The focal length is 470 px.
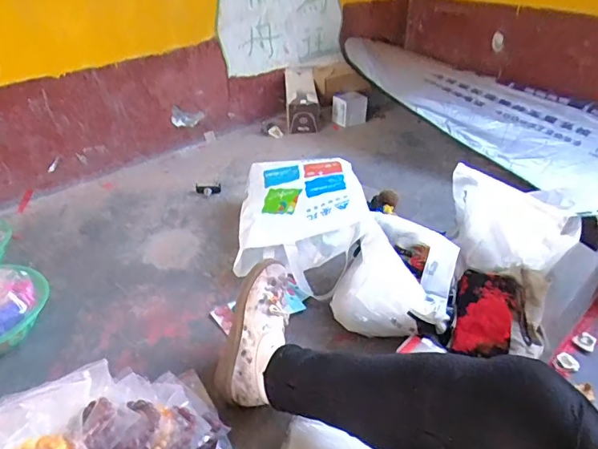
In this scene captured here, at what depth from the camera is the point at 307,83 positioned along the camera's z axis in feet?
5.867

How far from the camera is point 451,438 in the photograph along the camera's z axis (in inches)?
19.86

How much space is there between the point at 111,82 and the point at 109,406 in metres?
1.039

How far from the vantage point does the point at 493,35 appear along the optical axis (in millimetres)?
1940

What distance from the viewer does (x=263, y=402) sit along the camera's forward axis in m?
0.728

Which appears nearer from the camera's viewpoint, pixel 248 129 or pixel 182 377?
pixel 182 377

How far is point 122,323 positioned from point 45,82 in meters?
0.725

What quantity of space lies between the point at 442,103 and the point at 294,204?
814mm

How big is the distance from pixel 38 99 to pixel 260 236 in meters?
0.732

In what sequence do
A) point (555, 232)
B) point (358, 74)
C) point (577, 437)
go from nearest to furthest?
point (577, 437)
point (555, 232)
point (358, 74)

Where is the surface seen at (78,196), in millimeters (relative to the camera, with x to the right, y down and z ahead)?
(-637, -82, 1362)

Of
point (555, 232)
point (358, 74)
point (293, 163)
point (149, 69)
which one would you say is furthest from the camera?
point (358, 74)

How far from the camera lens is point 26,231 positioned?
1208 mm

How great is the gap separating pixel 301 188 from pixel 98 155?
71.1 centimetres

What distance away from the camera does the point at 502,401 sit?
1.612 feet

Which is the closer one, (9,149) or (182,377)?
(182,377)

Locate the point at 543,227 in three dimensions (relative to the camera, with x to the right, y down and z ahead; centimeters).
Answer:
(45.6, 0.5, 87.9)

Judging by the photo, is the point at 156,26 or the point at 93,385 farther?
the point at 156,26

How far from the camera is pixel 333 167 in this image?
113.0 cm

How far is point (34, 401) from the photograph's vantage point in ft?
2.056

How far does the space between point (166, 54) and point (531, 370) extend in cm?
134.3

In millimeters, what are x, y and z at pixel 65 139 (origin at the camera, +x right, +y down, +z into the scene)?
(-659, -241, 1326)

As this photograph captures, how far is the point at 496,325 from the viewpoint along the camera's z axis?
830 millimetres
